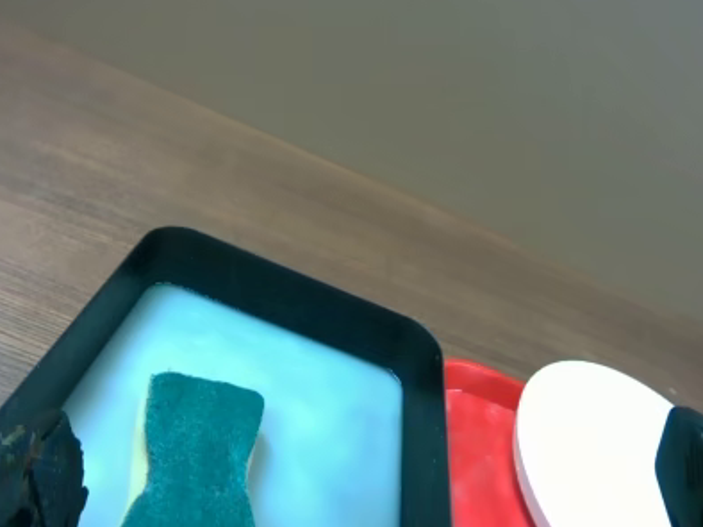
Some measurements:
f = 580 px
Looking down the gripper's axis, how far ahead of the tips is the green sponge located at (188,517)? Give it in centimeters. The forward offset of the green sponge located at (188,517) from the gripper's fingertips along the approach axis is 8.0 cm.
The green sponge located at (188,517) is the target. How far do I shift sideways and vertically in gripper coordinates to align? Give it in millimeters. To line the gripper up with the green sponge located at (188,517) in its own frame, it should move 69 mm left and 123 mm down.
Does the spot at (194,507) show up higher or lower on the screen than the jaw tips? In the picture, the spot at (194,507) appears lower than the jaw tips.
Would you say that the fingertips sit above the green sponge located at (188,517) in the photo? Yes.
